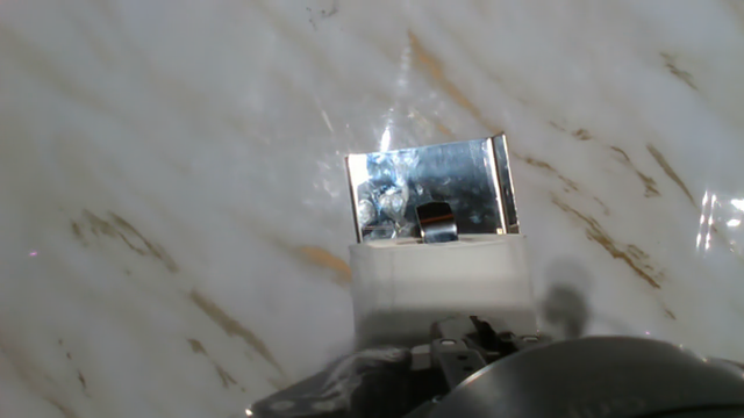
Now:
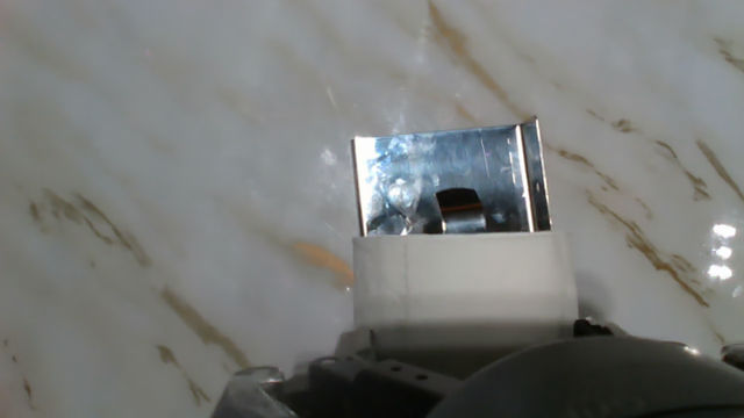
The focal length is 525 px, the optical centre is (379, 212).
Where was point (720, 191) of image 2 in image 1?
[668, 187]
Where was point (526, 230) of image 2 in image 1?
[496, 231]
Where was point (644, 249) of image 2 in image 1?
[602, 240]
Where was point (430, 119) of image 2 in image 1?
[413, 134]
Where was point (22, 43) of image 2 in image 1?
[54, 82]
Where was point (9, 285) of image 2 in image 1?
[58, 293]
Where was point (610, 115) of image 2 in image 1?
[571, 125]
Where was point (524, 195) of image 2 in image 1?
[497, 199]
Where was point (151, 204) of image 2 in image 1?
[176, 219]
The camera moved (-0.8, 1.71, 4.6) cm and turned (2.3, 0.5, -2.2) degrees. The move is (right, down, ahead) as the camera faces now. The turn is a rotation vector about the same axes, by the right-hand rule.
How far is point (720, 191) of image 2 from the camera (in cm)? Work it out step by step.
Same point in image 1: (668, 187)
Lens distortion: small
Without the rotation = (668, 187) rotated by (-2.3, -0.5, 2.2) degrees = (662, 219)
Parallax in x = 662 - 720 = -58 px
Pixels from centre = 662 - 379 = 283 px
Depth = (focal length * move right - pixels from centre * move ahead) / parallax = (525 * (-0.8) - 283 * 4.6) / (-58) = (-420 - 1301.8) / (-58) = -1721.8 / (-58) = 29.7 cm
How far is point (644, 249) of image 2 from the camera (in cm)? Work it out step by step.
Same point in image 1: (602, 240)
Lens distortion: small
Without the rotation = (602, 240) rotated by (-2.3, -0.5, 2.2) degrees = (596, 270)
Parallax in x = 596 - 644 = -48 px
Pixels from centre = 596 - 379 = 217 px
Depth = (focal length * move right - pixels from centre * move ahead) / parallax = (525 * (-0.8) - 217 * 4.6) / (-48) = (-420 - 998.2) / (-48) = -1418.2 / (-48) = 29.5 cm
